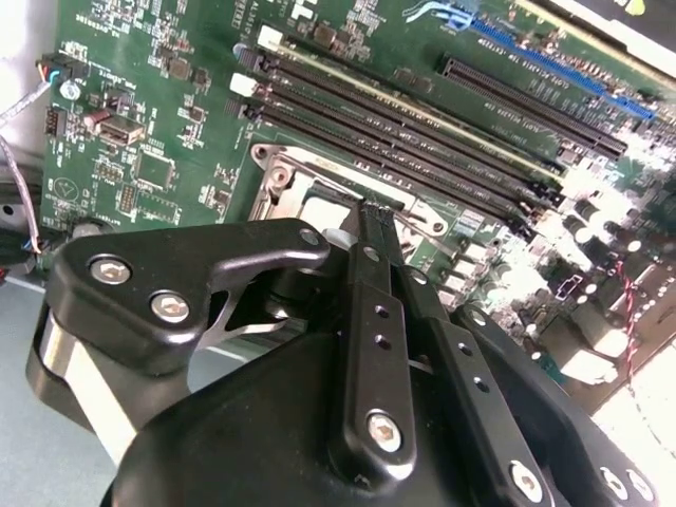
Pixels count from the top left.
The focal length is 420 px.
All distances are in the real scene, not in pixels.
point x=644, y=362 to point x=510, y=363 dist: 15.0 cm
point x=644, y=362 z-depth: 20.5 cm
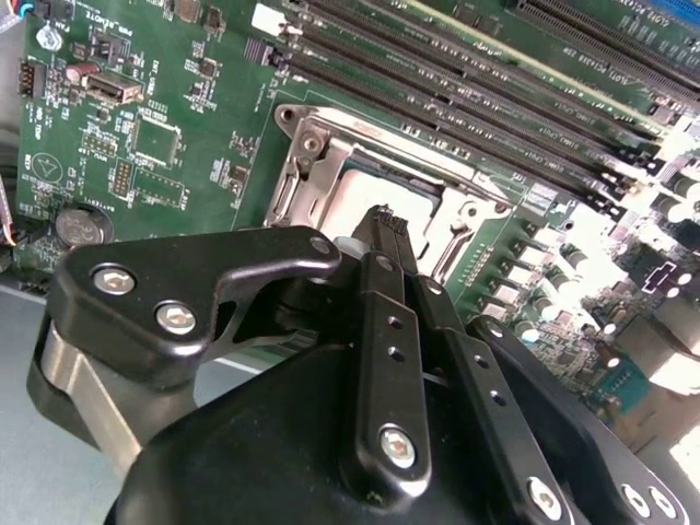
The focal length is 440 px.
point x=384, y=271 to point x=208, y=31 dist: 10.8 cm
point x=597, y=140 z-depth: 16.4 cm
